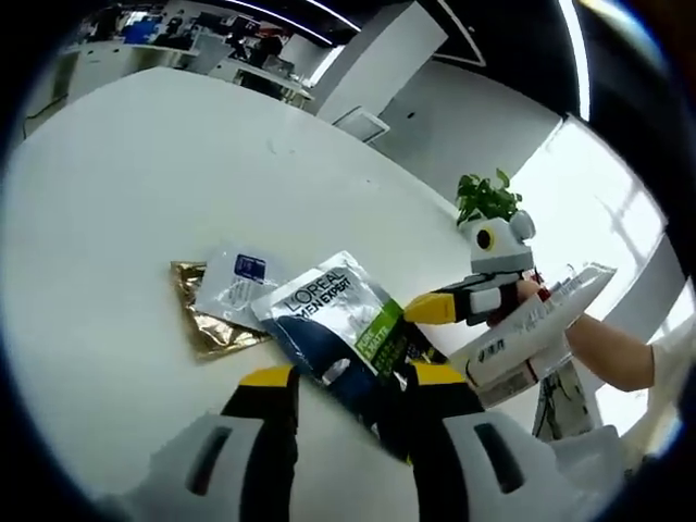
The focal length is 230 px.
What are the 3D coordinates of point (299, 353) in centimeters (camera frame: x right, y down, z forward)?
(-3.2, 5.6, 12.8)

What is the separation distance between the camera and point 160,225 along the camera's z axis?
0.12m

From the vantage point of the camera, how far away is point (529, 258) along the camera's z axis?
0.21 meters

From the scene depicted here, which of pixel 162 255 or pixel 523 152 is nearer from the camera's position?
pixel 162 255

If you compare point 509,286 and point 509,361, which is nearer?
point 509,361

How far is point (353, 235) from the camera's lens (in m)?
0.28

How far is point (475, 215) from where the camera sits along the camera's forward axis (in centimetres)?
83.5

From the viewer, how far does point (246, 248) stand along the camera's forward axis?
0.16 m

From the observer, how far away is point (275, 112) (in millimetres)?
525

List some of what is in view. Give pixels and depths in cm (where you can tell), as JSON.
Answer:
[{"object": "table", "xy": [163, 173]}, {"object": "silver sachet", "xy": [340, 317], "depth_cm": 16.6}]

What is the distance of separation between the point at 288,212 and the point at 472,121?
3008 millimetres

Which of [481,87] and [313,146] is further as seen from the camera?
[481,87]

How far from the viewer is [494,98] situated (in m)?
1.95

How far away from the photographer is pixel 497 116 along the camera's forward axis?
195.6cm

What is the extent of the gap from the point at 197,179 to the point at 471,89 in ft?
11.27

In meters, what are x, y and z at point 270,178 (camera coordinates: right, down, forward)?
(-0.101, -0.099, 0.256)

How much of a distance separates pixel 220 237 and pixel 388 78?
9.746 feet

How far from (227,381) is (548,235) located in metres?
2.58
